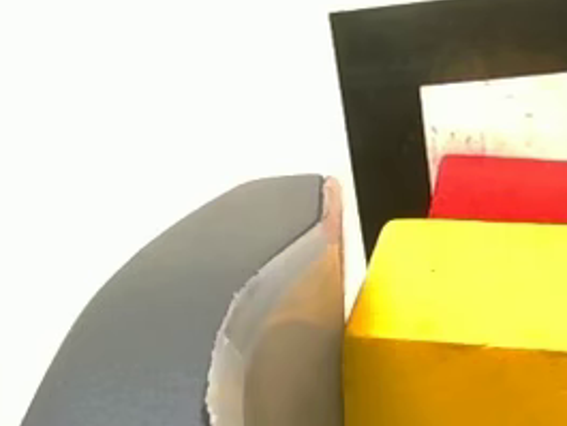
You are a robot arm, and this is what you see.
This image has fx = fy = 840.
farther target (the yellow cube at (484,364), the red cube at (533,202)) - the red cube
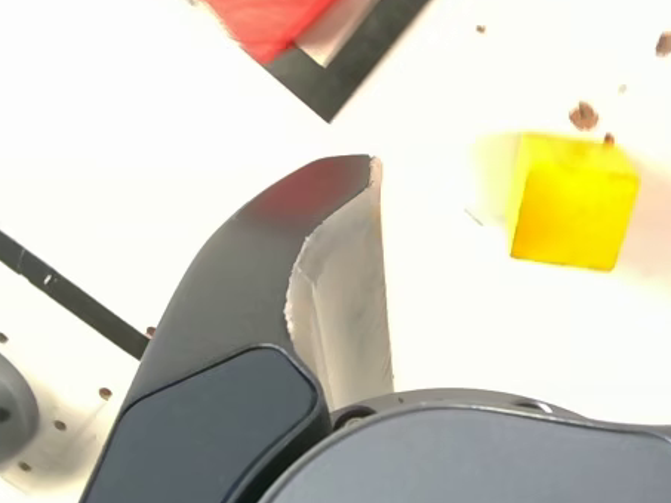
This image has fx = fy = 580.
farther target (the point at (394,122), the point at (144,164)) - the point at (144,164)
